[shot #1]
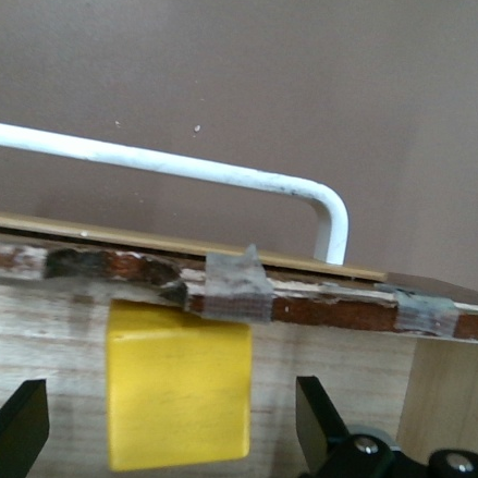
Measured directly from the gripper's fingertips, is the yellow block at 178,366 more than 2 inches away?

No.

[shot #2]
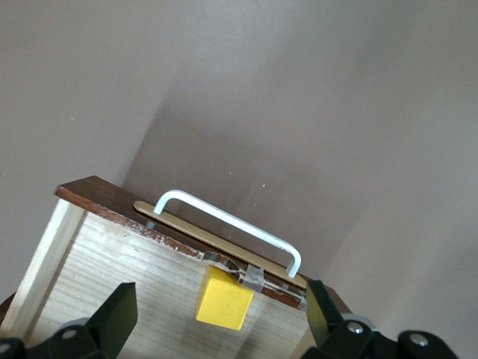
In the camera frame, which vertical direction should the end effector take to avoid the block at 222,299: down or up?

Up.

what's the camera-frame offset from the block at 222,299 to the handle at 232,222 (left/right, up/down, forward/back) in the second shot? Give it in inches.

Right 0.3 inches, up 3.0 inches, forward 0.3 inches.

